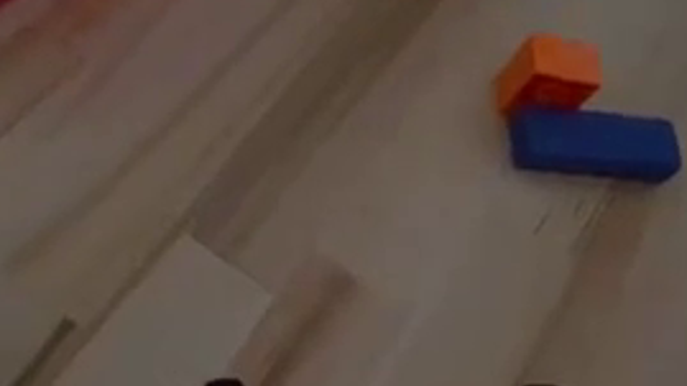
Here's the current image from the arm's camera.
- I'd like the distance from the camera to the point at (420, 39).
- Approx. 37.3 centimetres.
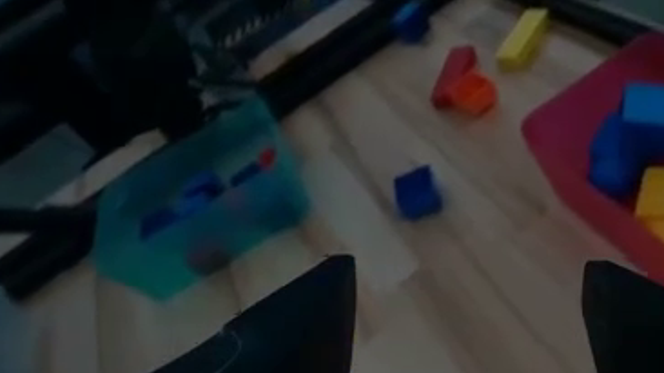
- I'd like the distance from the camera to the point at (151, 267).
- Approx. 52.7 centimetres.
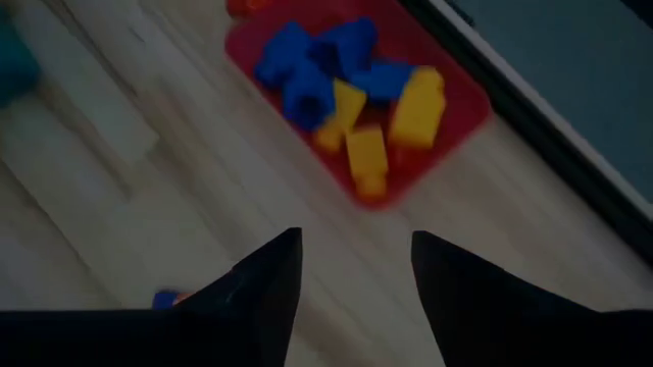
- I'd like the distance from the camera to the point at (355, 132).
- Approx. 28.4 centimetres.
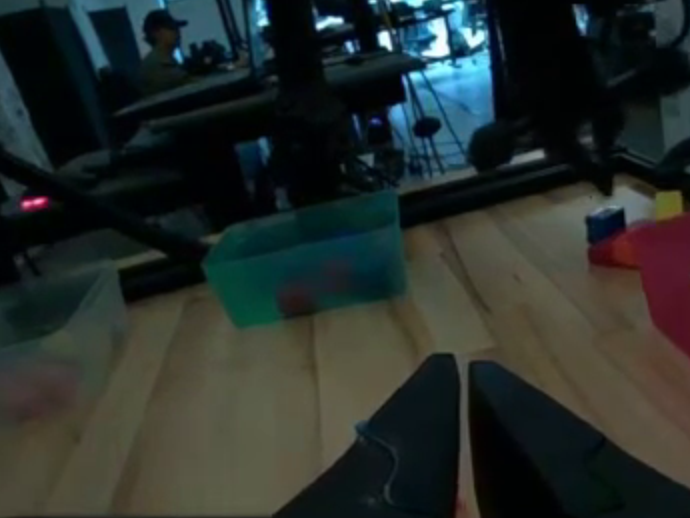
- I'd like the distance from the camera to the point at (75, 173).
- Approx. 123.7 centimetres.
